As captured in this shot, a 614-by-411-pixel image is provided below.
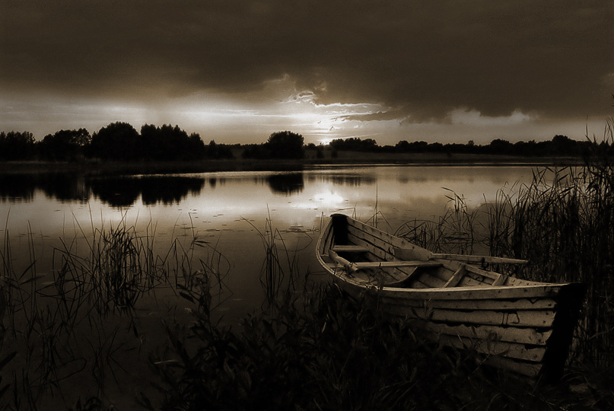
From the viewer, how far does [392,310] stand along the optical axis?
425 cm

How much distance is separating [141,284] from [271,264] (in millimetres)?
2283

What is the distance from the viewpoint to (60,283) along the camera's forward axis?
5.61 m

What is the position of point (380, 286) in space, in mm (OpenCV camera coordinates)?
(609, 675, 3148)

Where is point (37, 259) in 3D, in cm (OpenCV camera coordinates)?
(-562, 112, 789)

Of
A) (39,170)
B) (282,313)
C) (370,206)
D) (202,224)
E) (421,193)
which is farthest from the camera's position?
(39,170)

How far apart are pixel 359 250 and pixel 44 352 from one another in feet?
17.0

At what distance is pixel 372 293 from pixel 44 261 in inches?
299

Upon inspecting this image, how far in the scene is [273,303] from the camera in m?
5.94

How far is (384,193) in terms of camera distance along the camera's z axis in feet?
71.9

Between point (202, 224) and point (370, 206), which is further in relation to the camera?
point (370, 206)

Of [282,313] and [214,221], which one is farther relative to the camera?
[214,221]

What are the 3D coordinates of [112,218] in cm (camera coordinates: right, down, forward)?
(-698, 45, 1354)

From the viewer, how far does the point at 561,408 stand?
2854 millimetres

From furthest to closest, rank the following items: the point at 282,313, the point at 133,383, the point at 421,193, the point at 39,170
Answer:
the point at 39,170
the point at 421,193
the point at 133,383
the point at 282,313

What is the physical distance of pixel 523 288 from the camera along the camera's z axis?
3.10m

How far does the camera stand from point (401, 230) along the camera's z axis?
1095 centimetres

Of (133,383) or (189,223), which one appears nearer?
(133,383)

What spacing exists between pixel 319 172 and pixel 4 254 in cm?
4068

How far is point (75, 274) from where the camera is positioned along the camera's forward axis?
6801 millimetres

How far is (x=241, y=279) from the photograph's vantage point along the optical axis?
7016mm

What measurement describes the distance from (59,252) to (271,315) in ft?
19.0

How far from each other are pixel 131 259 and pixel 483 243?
7837 mm
